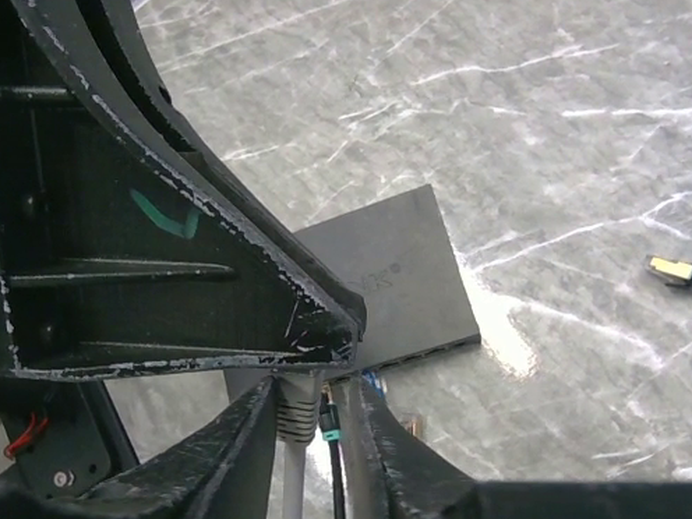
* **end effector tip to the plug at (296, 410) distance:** 7 millimetres
